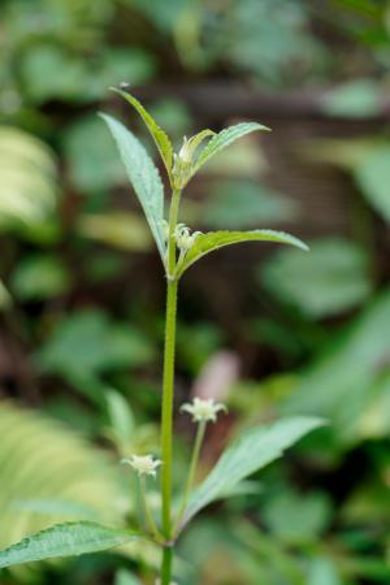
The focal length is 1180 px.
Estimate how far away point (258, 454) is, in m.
0.315
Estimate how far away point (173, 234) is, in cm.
27.8
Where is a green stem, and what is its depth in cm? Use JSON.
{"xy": [169, 377], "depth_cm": 28.4}
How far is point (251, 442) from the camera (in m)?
0.318
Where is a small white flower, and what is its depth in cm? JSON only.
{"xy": [203, 410], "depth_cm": 31.5}
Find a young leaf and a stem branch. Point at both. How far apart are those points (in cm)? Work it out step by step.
Young leaf: at (141, 178), depth: about 30.1 cm
Stem branch: at (191, 469), depth: about 29.8 cm
Gap in the image plane: about 7.5 cm
Depth gap = 30.1 - 29.8 = 0.3 cm
Straight-line distance = sqrt(gap in the image plane^2 + depth gap^2) = sqrt(7.5^2 + 0.3^2) = 7.5 cm
